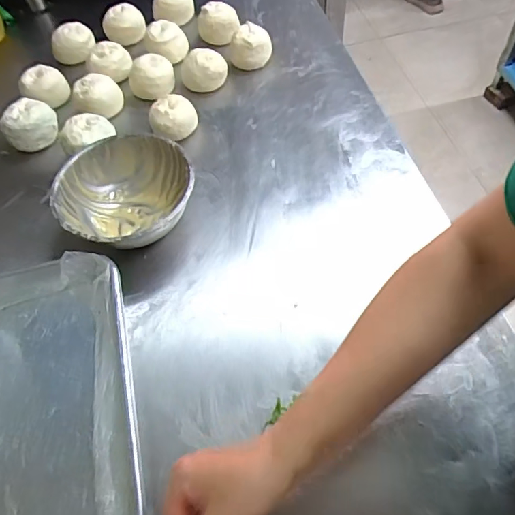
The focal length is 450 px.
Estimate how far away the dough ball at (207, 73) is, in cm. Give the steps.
Edges: (180, 70), (228, 70)
True span ≈ 7.6 cm
Apparent span = 228 − 180 = 48 px
Distance = focal length × true span ÷ apparent span = 450 × 7.6 ÷ 48 = 71.2 cm
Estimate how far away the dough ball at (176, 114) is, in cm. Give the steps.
Edges: (148, 117), (198, 117)
True span ≈ 7.3 cm
Apparent span = 198 − 148 = 50 px
Distance = focal length × true span ÷ apparent span = 450 × 7.3 ÷ 50 = 65.7 cm
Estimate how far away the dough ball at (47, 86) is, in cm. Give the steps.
Edges: (20, 75), (70, 96)
True span ≈ 8.7 cm
Apparent span = √((70 − 20)² + (96 − 75)²) = 54 px
Distance = focal length × true span ÷ apparent span = 450 × 8.7 ÷ 54 = 72.5 cm
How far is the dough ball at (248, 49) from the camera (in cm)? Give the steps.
Edges: (248, 21), (248, 71)
True span ≈ 8.3 cm
Apparent span = 71 − 21 = 50 px
Distance = focal length × true span ÷ apparent span = 450 × 8.3 ÷ 50 = 74.7 cm
